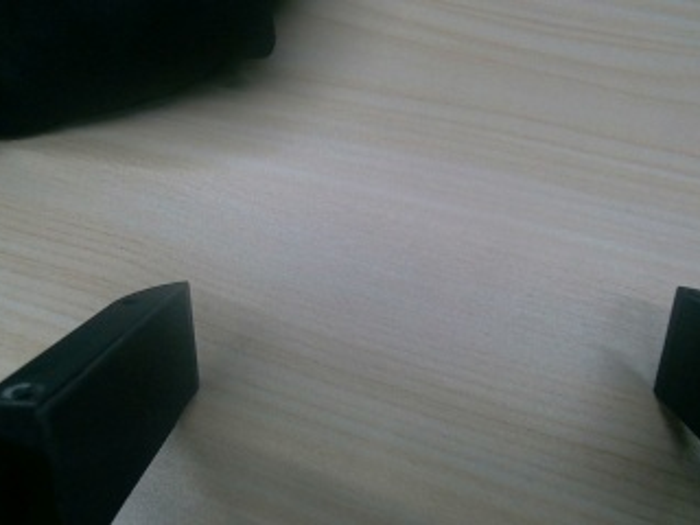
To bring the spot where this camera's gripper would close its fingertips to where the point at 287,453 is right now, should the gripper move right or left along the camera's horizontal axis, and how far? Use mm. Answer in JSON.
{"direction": "left", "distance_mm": 28}

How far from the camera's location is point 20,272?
118mm

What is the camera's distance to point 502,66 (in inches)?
5.45

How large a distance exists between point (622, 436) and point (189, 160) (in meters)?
0.122

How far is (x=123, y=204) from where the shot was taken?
0.125m

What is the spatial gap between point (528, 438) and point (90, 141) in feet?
0.440

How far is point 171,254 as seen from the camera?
0.386 feet

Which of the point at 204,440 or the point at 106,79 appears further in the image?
the point at 106,79

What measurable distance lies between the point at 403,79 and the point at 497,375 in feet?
0.288

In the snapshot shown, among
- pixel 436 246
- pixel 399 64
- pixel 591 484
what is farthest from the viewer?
pixel 399 64

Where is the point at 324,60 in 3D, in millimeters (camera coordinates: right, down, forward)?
(-7, -61, 143)

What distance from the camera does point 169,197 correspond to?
0.409 ft

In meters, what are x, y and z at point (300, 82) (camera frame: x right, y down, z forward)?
(-0.014, -0.053, 0.140)

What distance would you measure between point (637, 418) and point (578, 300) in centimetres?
2.7

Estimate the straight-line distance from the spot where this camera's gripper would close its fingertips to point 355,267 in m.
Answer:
0.015

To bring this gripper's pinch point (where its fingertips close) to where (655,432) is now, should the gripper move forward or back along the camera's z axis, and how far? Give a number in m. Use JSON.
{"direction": "back", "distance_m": 0.019}

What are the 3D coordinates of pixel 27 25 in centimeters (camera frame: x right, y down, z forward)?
(-7.9, -5.8, 12.0)

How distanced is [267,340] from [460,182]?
2.44 inches

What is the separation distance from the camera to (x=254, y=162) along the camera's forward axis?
12.8cm

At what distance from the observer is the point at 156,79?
5.17 inches

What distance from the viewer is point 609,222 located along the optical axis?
0.114 metres

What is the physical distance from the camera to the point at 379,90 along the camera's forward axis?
0.137 meters

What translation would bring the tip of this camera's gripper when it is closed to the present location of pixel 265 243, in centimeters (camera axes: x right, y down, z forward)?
(-3.6, -1.1, 0.6)

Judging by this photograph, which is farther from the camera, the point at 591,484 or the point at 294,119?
the point at 294,119

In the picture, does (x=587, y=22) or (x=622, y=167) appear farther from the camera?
(x=587, y=22)

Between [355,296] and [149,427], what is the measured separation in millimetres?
52

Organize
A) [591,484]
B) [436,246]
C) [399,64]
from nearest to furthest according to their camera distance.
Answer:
1. [591,484]
2. [436,246]
3. [399,64]
